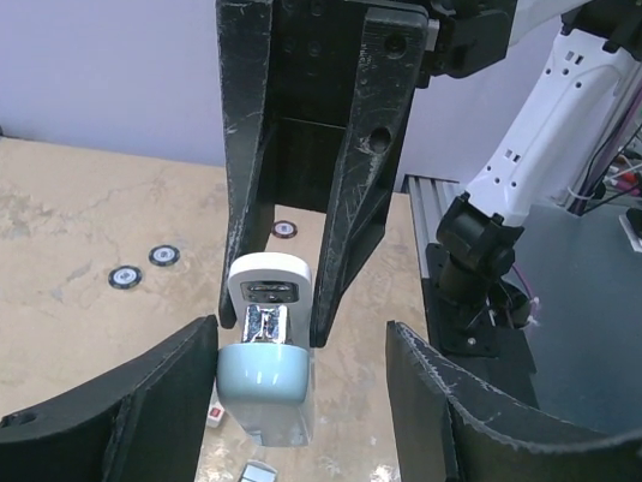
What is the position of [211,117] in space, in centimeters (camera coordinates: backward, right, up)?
(-79.9, -18.4, 20.8)

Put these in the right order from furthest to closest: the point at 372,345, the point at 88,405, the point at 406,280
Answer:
the point at 406,280
the point at 372,345
the point at 88,405

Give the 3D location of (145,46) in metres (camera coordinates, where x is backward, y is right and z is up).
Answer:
(-0.736, -0.272, 0.302)

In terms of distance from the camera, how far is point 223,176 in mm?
791

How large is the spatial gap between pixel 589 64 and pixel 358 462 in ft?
1.426

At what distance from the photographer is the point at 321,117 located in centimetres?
18.0

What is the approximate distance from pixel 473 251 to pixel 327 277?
39.1 centimetres

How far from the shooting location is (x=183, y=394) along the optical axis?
0.109 metres

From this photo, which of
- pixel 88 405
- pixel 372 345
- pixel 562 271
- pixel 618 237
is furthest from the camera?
pixel 618 237

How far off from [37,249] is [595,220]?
87.4 centimetres

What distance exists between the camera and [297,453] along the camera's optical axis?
1.446ft

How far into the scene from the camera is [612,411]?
508 millimetres

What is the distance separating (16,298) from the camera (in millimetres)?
542

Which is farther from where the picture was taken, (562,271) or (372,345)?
(562,271)

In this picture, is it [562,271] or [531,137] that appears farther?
[562,271]

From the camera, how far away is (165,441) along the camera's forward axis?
97mm

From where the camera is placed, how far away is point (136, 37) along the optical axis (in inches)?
28.72

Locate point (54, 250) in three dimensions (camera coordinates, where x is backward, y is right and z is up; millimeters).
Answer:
(-610, -348, -13)

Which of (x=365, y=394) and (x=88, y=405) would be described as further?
(x=365, y=394)

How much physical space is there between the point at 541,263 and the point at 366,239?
598mm

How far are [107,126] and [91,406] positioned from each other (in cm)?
85.1

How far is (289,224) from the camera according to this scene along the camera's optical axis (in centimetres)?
71.0
